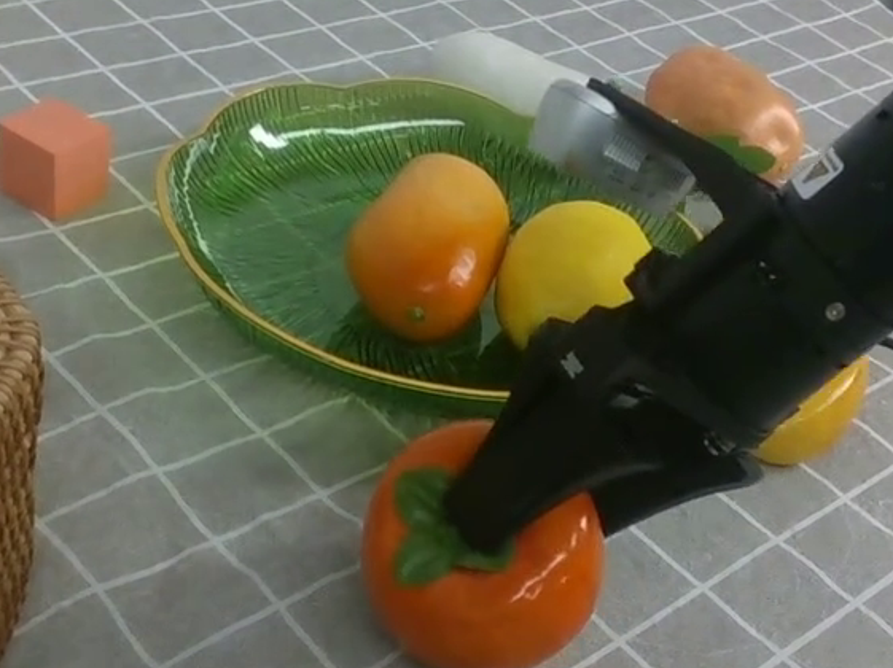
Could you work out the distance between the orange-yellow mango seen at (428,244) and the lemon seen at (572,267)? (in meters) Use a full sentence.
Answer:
Measured in 3D, the distance from the orange-yellow mango seen at (428,244) to the lemon seen at (572,267) is 0.063 m.
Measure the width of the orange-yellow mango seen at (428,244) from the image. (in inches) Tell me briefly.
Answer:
The orange-yellow mango seen at (428,244) measures 2.5 in across.
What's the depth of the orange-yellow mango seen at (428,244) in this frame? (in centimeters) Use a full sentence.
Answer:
The orange-yellow mango seen at (428,244) is at a depth of 61.9 cm.
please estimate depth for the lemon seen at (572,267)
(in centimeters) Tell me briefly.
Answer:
The lemon seen at (572,267) sits 61.1 cm from the camera.
